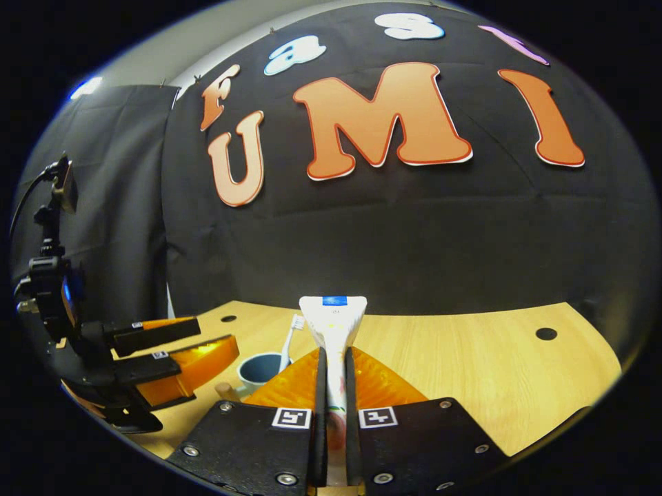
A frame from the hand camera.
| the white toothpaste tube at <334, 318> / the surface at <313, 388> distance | 6.8 cm |
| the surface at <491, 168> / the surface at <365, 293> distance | 41.2 cm |
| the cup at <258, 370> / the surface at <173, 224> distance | 83.2 cm |
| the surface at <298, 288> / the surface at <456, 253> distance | 40.4 cm |
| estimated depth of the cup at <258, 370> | 23.3 cm |
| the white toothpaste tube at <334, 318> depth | 14.9 cm |
